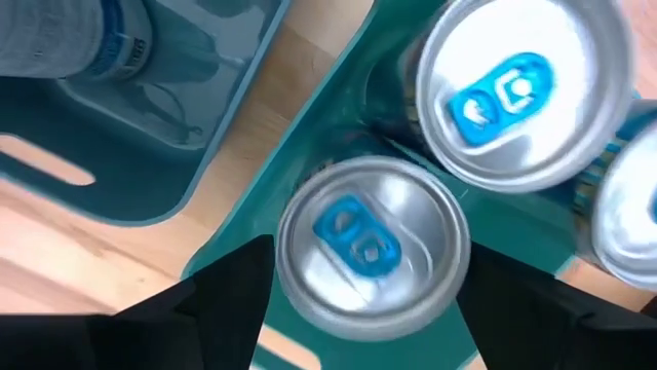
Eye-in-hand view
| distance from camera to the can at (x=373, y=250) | 9.1 centimeters |
